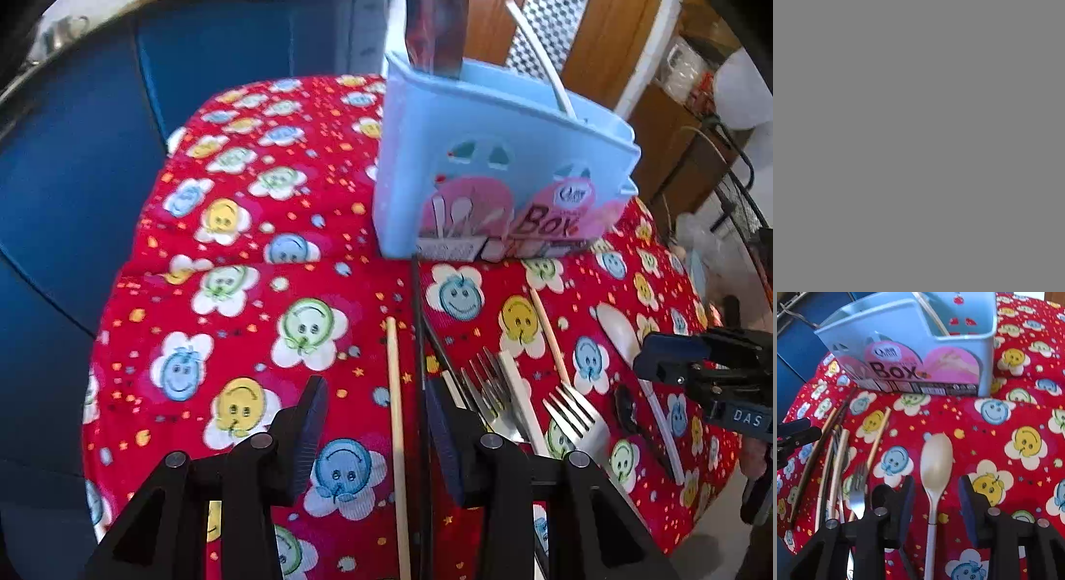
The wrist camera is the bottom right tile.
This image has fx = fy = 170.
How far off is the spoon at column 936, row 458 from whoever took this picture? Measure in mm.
141 mm
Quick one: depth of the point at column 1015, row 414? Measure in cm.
13.7 cm
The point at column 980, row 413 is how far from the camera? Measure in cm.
15.0 cm
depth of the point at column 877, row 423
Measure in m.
0.184 m
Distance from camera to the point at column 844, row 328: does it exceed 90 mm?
yes
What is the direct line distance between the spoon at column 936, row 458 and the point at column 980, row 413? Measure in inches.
2.3 in
